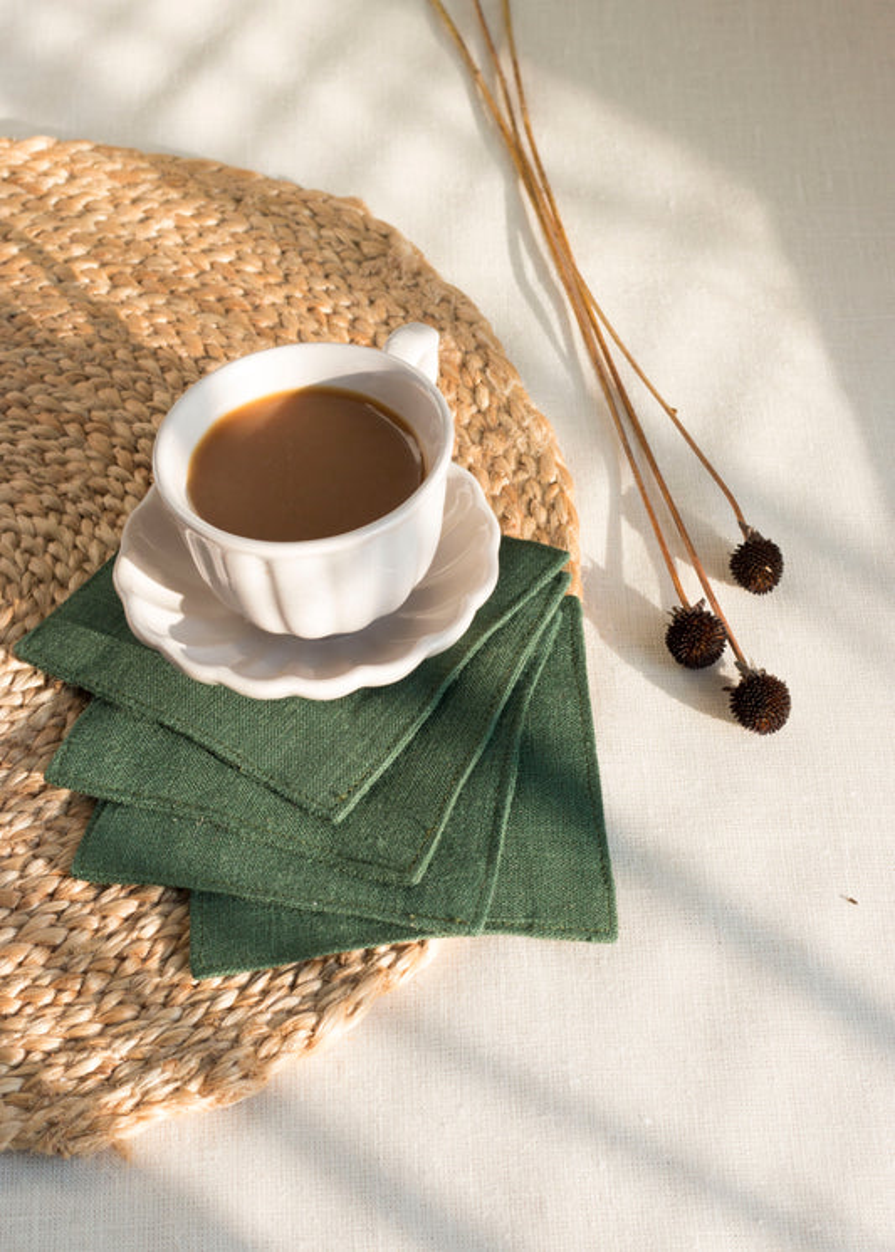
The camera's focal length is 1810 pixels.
Input: At what distance from the camera does the green linen coaster at (293, 724) appear, in millimetres? A rough figure will do. Answer in JSON.
Output: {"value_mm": 609}
Input: What distance separates the white saucer from the camera, in millimetres? A rough figure will do. Answer in JSON.
Output: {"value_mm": 607}
Input: Find the distance between the white teacup and the camera. Use millimetres. A rough figure will do. Answer in JSON.
Output: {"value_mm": 560}
Input: How far off is point (257, 866) from whoever took this picture, in millimetres? A rough figure will do. Answer in JSON.
Output: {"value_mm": 592}
Input: How far off is point (51, 878) from whoever took this picture, in millimetres? A rough figure will do. Answer in JSON.
Output: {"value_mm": 610}
Input: What is the direct line distance between the white saucer at (289, 657) and point (741, 579), in millimetres? A rough figure will do. Answer in JSON.
Output: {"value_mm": 182}
